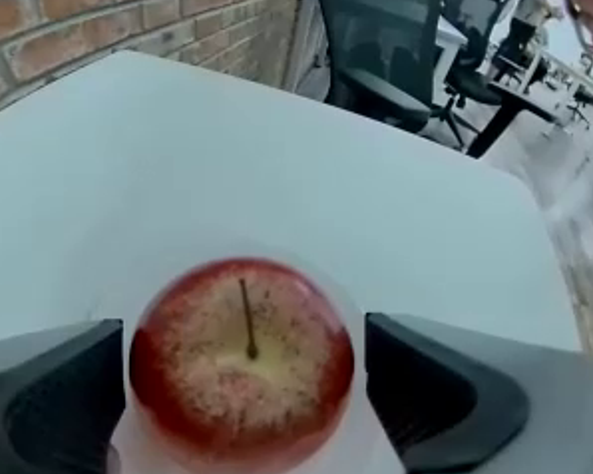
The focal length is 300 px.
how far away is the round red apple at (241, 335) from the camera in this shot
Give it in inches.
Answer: 2.7
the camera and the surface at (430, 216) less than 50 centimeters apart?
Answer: yes
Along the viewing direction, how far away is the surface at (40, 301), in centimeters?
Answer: 13.8
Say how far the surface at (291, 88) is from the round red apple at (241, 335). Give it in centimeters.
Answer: 161.6
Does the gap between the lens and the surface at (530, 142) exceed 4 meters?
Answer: no
